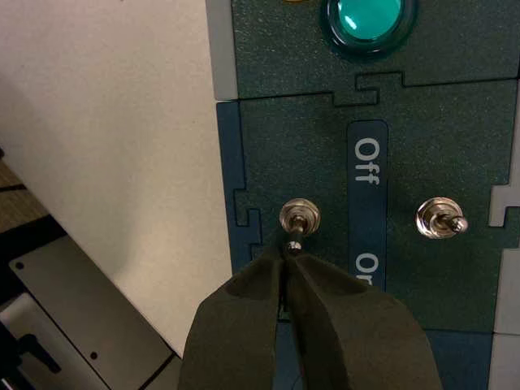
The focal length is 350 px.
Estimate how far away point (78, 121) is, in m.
0.259
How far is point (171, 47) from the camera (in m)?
0.229
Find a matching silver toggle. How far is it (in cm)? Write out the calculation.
Pixel: (440, 218)
Edges: (416, 227), (461, 209)
Size in the image = √((461 − 416)² + (227 − 209)²) = 48 px
Physical size ≈ 1.8 cm
Depth = focal length × physical size / size in the image = 350 × 1.8 / 48 = 13.1 cm
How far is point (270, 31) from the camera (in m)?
0.138
